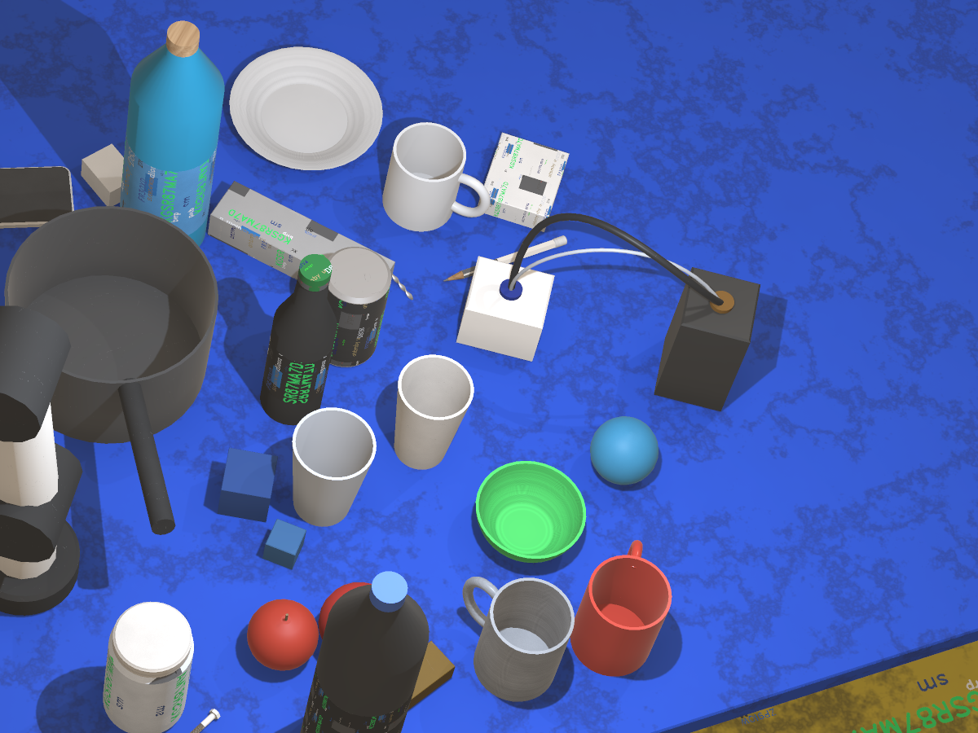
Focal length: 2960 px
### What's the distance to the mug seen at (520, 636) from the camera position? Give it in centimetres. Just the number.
279

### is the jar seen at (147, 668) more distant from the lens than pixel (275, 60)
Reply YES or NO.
NO

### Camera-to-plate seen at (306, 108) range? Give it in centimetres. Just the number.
308

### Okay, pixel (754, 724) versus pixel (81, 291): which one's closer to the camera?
pixel (81, 291)

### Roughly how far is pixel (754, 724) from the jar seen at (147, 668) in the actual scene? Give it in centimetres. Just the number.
138

